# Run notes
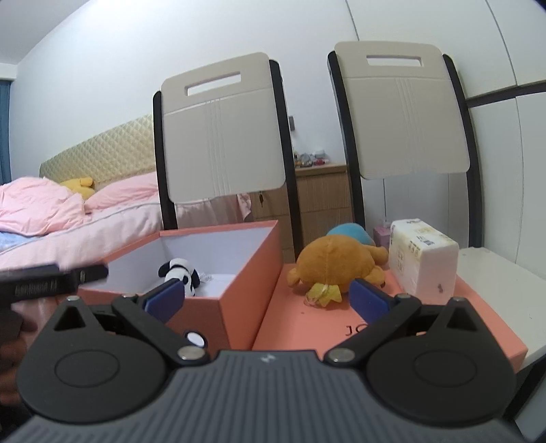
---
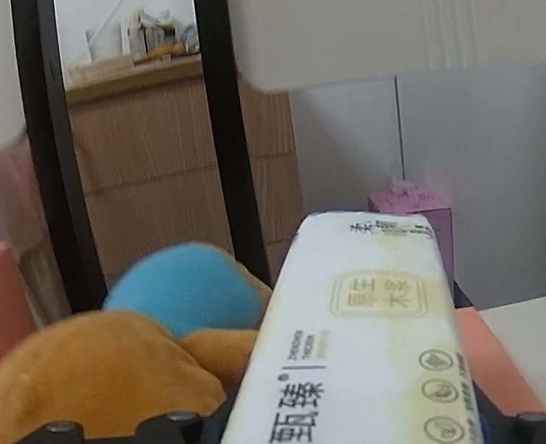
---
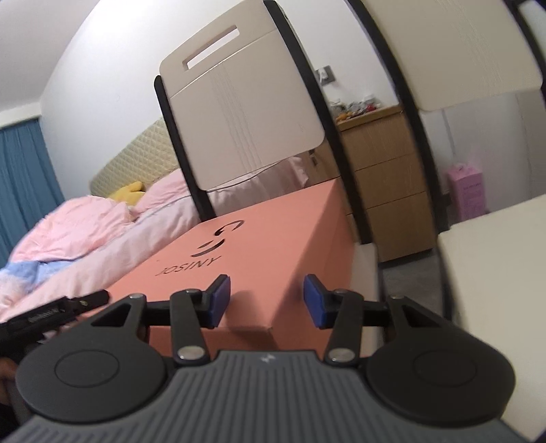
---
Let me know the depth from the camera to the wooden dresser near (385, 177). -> 77.0 cm
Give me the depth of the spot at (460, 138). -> 85.4 cm
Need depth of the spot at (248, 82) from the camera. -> 40.7 cm
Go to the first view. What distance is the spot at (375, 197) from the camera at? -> 133.6 cm
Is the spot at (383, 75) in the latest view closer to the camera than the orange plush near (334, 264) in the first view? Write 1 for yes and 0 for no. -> 0
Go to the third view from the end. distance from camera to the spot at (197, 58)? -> 126.7 cm
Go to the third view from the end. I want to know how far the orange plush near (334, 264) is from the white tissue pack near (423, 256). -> 11.1 cm
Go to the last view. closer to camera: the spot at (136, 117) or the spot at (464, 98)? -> the spot at (464, 98)
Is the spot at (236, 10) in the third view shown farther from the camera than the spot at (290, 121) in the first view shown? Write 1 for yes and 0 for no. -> 0
